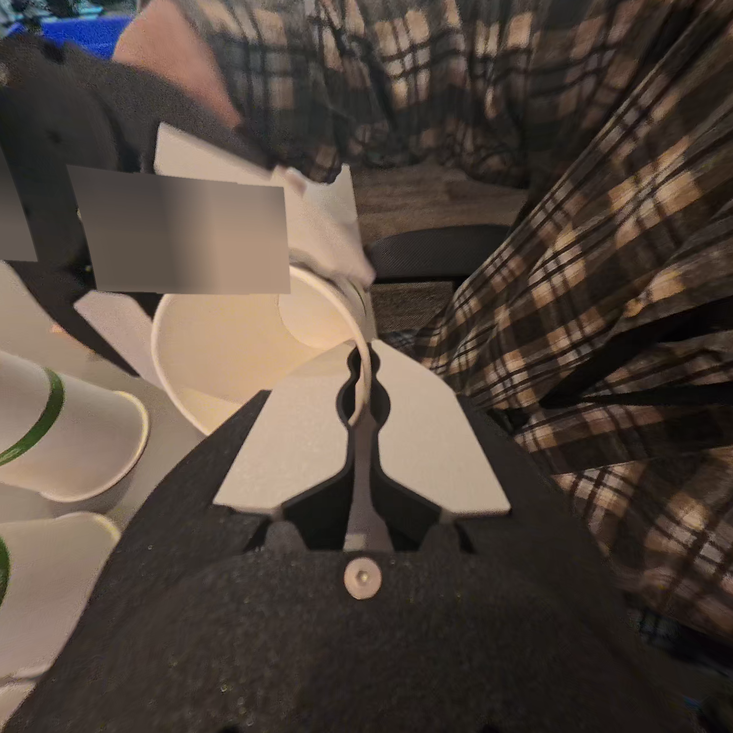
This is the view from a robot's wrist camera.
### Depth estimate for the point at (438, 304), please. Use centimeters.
121.2 centimeters

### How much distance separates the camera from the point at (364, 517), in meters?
0.229 meters

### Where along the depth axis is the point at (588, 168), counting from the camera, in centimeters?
22.8 centimeters

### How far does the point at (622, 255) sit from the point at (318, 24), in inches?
9.3 inches

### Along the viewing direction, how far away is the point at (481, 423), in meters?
0.085 meters

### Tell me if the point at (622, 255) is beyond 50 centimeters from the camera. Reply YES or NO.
NO

